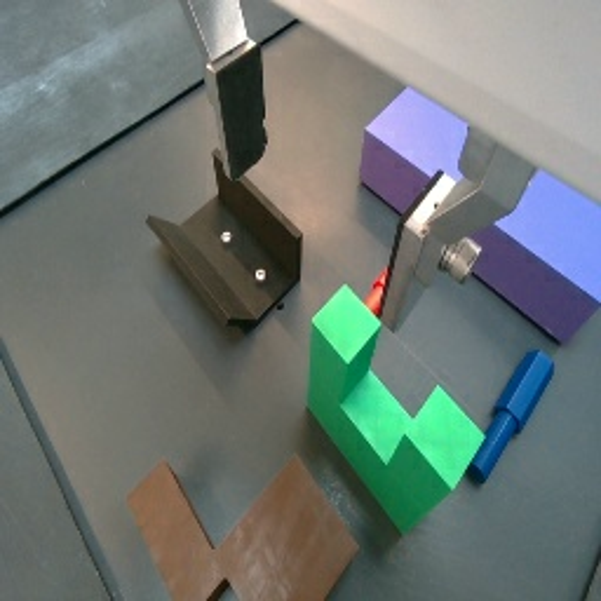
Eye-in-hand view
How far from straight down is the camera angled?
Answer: 34°.
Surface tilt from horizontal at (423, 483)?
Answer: 90°.
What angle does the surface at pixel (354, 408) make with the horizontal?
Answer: 4°.
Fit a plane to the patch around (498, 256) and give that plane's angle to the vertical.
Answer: 1°.
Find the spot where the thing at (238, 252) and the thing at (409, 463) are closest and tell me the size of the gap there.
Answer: 72 millimetres.
